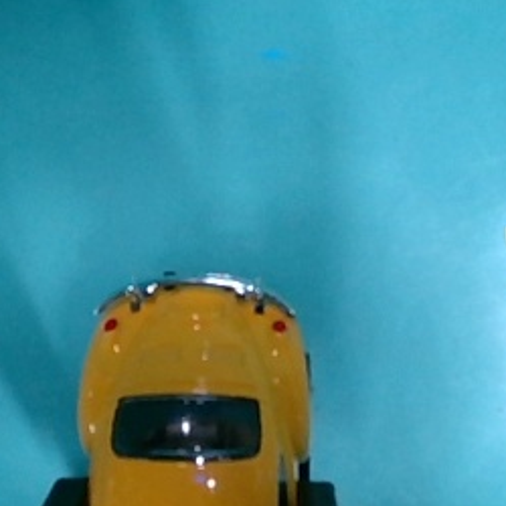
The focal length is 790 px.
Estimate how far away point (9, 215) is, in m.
0.162
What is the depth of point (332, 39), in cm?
14.9
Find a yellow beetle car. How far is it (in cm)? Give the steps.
Location: (193, 395)
Edge pixels: (90, 499), (296, 499)
Size in pixels = 296 - 90 = 206 px
Physical size ≈ 3.7 cm
Distance from the camera = focal length · physical size / size in pixels = 790 · 3.7 / 206 = 14.2 cm
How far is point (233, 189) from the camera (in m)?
0.158
